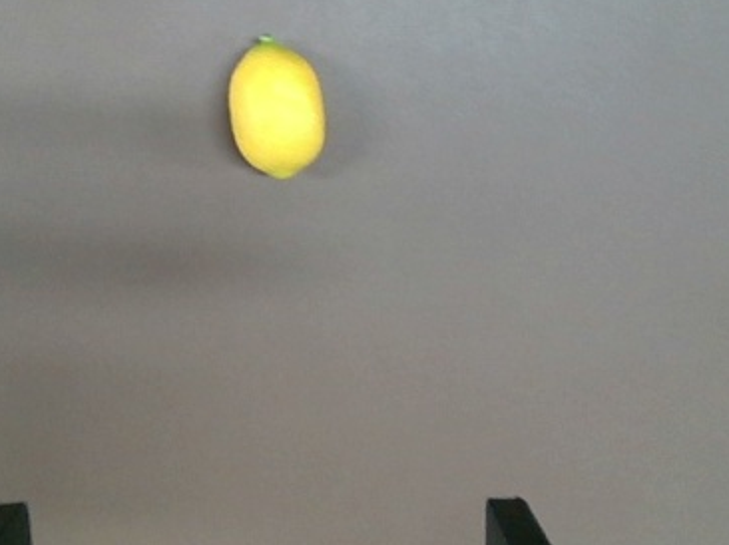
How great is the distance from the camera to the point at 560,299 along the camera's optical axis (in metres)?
0.587

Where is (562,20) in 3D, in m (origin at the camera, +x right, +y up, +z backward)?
(0.135, 0.173, -0.528)

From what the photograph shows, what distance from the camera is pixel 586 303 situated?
0.589m

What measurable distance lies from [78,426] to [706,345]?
48.4cm

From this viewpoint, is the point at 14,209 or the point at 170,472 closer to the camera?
the point at 14,209

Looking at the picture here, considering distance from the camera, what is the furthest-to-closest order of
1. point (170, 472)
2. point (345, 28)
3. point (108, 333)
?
point (170, 472)
point (108, 333)
point (345, 28)

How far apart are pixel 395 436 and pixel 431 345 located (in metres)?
0.080

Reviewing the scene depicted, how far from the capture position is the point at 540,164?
556 millimetres

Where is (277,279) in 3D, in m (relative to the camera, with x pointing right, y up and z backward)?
(-0.064, -0.005, -0.565)

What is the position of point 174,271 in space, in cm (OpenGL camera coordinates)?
(-13.9, 0.1, -55.6)

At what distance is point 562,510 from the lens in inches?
25.14

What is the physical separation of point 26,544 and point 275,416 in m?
0.449

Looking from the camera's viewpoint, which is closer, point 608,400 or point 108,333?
point 108,333

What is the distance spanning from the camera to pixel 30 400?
57.6cm

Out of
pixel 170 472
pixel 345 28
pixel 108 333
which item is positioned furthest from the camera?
pixel 170 472

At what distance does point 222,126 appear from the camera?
1.739 ft

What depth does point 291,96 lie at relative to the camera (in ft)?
1.566

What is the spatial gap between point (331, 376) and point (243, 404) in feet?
0.231

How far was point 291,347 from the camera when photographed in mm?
580

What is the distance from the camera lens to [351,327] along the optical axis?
580 millimetres

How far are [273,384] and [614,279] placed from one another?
266 millimetres

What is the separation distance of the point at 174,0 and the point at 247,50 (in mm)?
59

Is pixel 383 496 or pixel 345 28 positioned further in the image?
pixel 383 496
